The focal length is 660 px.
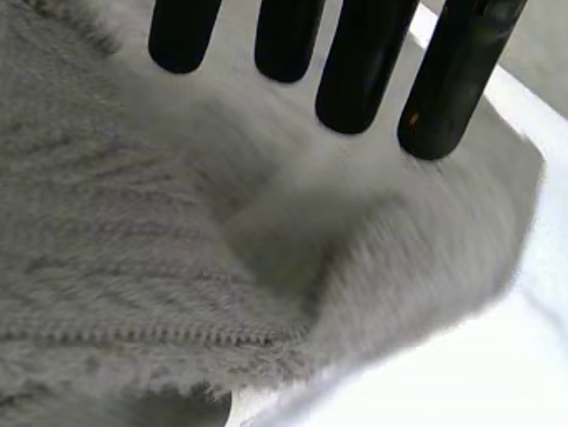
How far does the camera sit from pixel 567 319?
0.28 metres

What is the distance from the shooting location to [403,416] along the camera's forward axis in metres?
0.17

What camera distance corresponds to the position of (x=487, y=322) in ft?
0.77

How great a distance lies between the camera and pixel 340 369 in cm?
17.0
